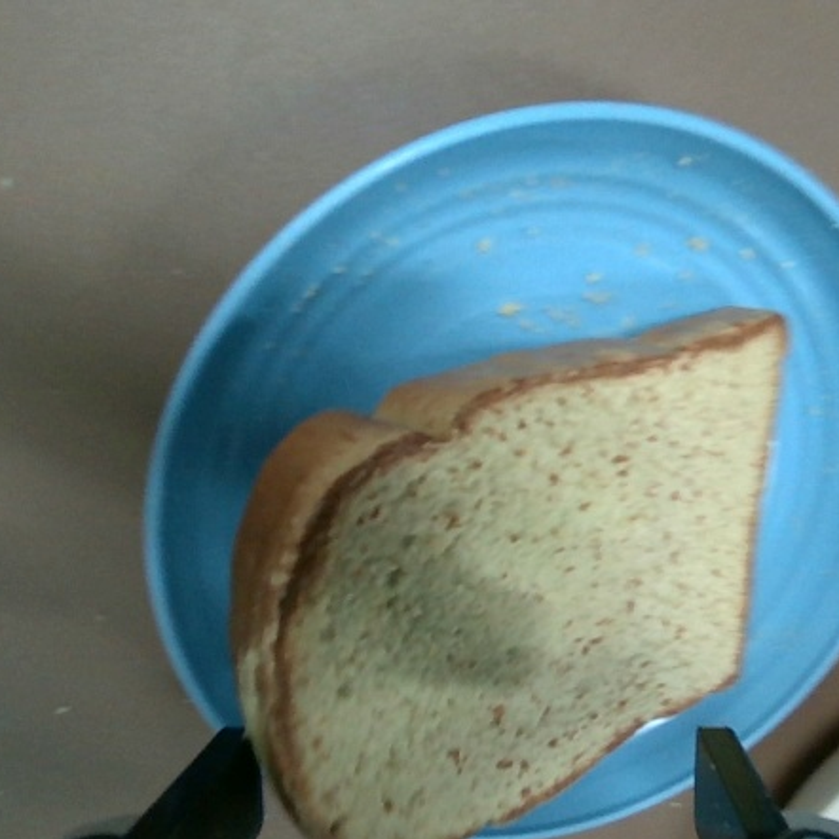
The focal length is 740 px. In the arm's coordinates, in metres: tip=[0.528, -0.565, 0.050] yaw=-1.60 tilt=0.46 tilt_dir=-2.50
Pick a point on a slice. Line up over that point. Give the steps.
Slice: at (521, 606)
Spot straight below the gripper: (480, 741)
Gap right in the picture ≈ 0.011 m
Gap up in the picture ≈ 0.033 m
Picture right, in the arm's axes = (cos(yaw), sin(yaw)) = (cos(-1.60), sin(-1.60)) = (-0.029, -1.000)
Picture up, in the arm's axes = (-sin(yaw), cos(yaw)) = (1.000, -0.029)
Move = gap right * picture right + gap up * picture up = 0.011 * (-0.029, -1.000) + 0.033 * (1.000, -0.029) = (0.033, -0.012) m
Target = tip + move = (0.528, -0.565) + (0.033, -0.012) = (0.561, -0.577) m
Length of the move = sqrt(0.033^2 + (-0.012)^2) = 0.035 m
Lined up to begin with (within 0.02 m)? 0.035 >= 0.02, so no
